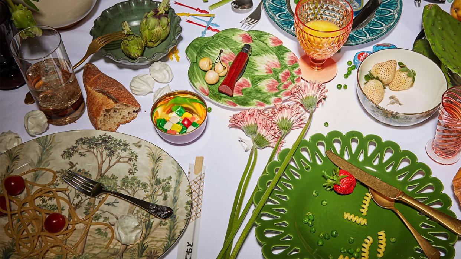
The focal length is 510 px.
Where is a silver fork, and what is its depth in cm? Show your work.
Position in the image: (100, 189)
Edges: (62, 176), (172, 214)
Apparent size = √((172 − 62)² + (214 − 176)²) = 116 px
True size ≈ 16.7 cm
Depth = focal length × true size / apparent size = 510 × 16.7 / 116 = 73.4 cm
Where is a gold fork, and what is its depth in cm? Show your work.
Position in the image: (89, 52)
Edges: (24, 102), (122, 31)
Apparent size = √((122 − 24)² + (102 − 31)²) = 121 px
True size ≈ 20.1 cm
Depth = focal length × true size / apparent size = 510 × 20.1 / 121 = 84.7 cm
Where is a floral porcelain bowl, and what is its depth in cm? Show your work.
Position in the image: (406, 99)
Edges: (356, 87), (444, 90)
Apparent size = √((444 − 356)² + (90 − 87)²) = 88 px
True size ≈ 14.0 cm
Depth = focal length × true size / apparent size = 510 × 14.0 / 88 = 81.1 cm
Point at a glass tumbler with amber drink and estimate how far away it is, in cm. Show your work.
Position in the image: (49, 74)
Edges: (28, 28), (71, 122)
Apparent size = √((71 − 28)² + (122 − 28)²) = 103 px
True size ≈ 16.2 cm
Depth = focal length × true size / apparent size = 510 × 16.2 / 103 = 80.2 cm
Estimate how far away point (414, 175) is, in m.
0.742
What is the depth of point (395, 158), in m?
0.752
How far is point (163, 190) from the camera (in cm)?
71.9
